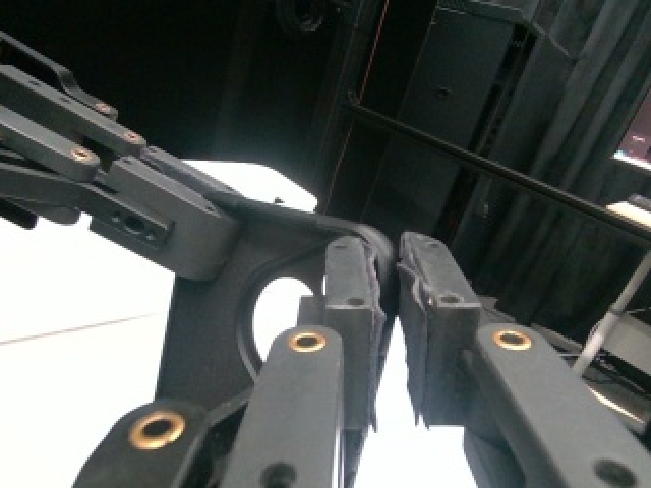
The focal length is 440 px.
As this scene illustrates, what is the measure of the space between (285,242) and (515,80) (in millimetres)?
1525

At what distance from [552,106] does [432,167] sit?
28.49 inches

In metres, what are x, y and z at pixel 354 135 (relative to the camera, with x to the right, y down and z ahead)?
(0.101, -0.368, 1.492)

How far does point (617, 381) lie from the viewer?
1.781 meters

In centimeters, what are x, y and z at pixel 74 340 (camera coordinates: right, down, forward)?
(-16.7, 6.4, 30.0)

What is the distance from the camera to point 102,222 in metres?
0.129

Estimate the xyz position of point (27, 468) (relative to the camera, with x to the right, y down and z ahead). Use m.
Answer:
(-0.144, 0.109, 0.219)

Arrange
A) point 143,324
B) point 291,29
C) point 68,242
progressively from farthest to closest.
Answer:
point 291,29 → point 68,242 → point 143,324

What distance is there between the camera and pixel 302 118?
1.531 m

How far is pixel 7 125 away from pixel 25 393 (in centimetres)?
20.2

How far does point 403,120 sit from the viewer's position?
62.73 inches

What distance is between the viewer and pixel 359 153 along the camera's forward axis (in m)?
1.527

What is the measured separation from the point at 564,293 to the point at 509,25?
1.220 metres

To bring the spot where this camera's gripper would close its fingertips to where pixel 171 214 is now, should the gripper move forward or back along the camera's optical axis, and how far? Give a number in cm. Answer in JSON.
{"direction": "forward", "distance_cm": 1.8}

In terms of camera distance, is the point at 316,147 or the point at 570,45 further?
the point at 570,45

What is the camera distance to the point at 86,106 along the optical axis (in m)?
0.158

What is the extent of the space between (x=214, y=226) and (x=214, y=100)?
1.306 m

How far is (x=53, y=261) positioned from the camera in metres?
0.363

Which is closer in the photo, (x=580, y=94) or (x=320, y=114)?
(x=320, y=114)

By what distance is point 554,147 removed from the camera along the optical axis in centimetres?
190.2

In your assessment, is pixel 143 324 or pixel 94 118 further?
pixel 143 324

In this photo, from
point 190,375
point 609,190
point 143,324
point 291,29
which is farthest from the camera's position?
point 609,190

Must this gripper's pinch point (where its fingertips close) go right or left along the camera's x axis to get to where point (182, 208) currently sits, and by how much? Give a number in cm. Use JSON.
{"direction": "left", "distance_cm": 5.4}

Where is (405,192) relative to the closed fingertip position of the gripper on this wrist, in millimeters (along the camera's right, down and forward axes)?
(286, -200, 1524)

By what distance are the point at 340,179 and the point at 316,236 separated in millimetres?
1461

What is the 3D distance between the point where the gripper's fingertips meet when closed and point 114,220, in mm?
76

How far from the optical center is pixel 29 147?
0.385 feet
